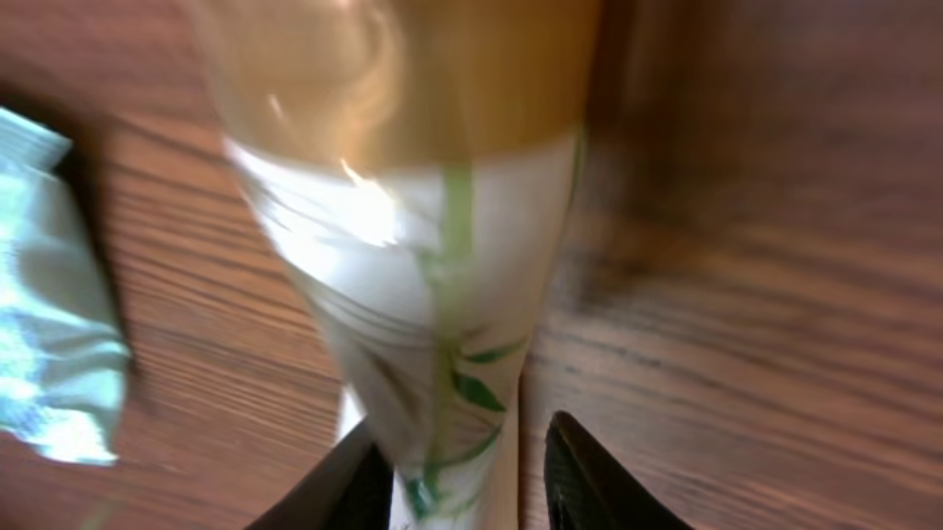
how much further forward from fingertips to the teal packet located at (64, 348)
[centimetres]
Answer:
4.6 centimetres ahead.
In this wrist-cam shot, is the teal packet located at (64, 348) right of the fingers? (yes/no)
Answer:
no
